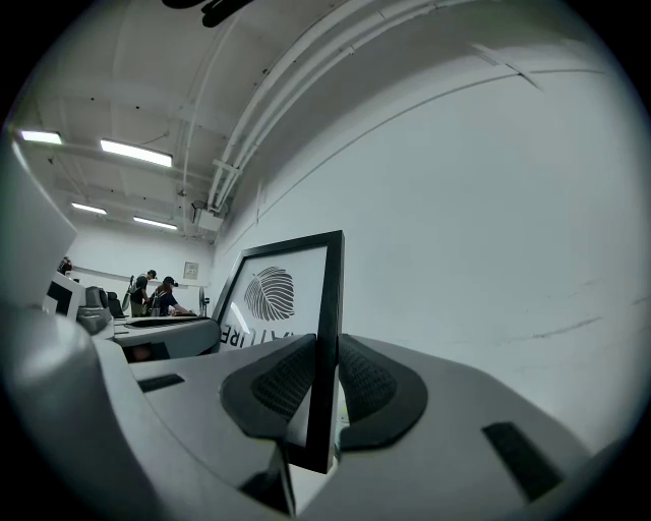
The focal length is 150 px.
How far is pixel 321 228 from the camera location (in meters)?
0.914

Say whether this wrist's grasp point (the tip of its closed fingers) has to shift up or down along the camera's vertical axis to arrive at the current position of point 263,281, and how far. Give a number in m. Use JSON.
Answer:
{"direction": "up", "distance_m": 0.030}

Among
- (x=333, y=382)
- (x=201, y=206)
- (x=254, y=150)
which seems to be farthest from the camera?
(x=201, y=206)

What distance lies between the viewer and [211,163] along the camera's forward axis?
90.04 inches

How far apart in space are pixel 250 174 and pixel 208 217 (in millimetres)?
1440

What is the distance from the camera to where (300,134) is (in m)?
1.413

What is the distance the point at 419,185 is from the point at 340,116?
1021 mm

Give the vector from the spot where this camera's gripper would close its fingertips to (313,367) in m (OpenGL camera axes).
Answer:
(-0.002, -0.027, 0.007)

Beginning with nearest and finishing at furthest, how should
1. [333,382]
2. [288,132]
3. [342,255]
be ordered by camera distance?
[333,382]
[342,255]
[288,132]

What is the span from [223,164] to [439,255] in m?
2.274

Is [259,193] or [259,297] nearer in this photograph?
[259,297]

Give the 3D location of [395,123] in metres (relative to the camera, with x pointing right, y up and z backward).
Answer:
(0.377, 0.742, -0.632)

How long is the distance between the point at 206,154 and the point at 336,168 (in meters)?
2.880

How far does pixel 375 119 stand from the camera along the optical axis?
2.390 feet

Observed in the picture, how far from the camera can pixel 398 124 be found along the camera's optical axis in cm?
62.0

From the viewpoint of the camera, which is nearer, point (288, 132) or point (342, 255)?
point (342, 255)

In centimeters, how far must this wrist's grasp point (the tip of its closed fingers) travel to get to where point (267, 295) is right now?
6.5

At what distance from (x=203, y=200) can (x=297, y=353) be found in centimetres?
417.8

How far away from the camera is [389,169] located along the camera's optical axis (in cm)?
64.1

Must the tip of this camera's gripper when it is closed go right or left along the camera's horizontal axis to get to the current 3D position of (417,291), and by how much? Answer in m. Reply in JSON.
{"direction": "right", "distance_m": 0.335}

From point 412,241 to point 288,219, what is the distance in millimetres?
977

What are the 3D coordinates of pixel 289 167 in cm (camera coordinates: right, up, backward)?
(-37.9, 95.1, -142.4)

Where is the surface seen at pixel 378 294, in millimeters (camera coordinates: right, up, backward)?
(216, -144, -600)

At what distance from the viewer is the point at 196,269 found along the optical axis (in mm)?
4447

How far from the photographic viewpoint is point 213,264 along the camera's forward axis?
4522 millimetres

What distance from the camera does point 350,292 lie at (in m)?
0.699

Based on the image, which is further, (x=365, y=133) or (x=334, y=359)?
(x=365, y=133)
